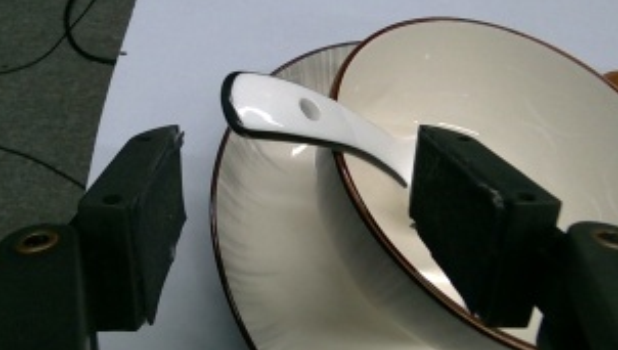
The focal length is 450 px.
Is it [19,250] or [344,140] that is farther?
[344,140]

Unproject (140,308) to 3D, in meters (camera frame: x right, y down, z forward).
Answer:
(-0.029, 0.023, 0.075)

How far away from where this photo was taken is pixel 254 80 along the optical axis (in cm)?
10.0

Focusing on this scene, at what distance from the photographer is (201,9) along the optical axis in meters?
0.241

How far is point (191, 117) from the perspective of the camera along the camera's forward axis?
0.664 feet

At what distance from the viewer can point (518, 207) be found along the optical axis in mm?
75

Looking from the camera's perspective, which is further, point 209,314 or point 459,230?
point 209,314

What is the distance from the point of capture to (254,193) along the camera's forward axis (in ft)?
0.541

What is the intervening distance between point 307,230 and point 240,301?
4.5 cm

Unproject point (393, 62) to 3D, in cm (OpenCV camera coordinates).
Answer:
(2.9, -4.0, 15.8)

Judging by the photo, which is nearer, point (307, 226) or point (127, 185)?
point (127, 185)

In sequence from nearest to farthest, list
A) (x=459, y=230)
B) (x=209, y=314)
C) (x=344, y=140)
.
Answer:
(x=459, y=230) < (x=344, y=140) < (x=209, y=314)

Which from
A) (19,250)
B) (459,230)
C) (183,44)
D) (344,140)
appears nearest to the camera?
(19,250)

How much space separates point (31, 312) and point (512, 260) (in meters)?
0.074

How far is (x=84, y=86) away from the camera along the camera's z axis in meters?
0.944

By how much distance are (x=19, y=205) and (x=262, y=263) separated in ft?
2.640

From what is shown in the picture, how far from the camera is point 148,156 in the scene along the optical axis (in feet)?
0.280

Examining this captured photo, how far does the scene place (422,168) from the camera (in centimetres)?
10.1

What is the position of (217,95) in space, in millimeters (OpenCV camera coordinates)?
(-45, -39, 213)

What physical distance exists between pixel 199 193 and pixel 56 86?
0.921 meters

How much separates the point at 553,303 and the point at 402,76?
0.105 m

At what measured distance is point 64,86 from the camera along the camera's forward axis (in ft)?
3.051

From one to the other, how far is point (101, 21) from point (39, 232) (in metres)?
1.158
